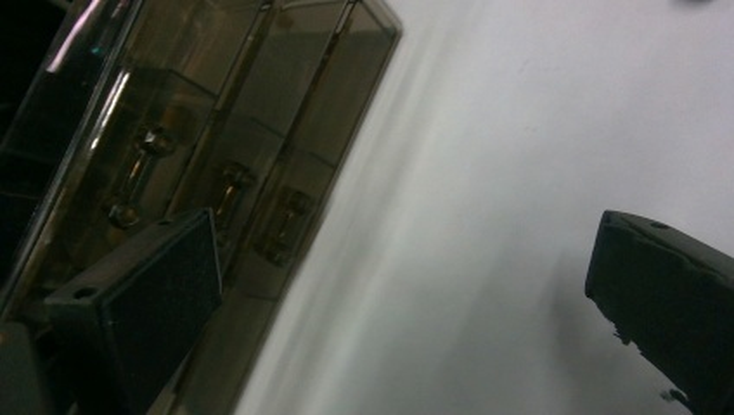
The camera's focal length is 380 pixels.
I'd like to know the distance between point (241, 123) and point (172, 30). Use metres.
About 0.038 m.
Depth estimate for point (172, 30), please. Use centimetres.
About 12.0 cm.
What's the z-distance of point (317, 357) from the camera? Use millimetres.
About 165 mm.
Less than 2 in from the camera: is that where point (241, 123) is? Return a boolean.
False
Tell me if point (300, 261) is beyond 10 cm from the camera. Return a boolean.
True
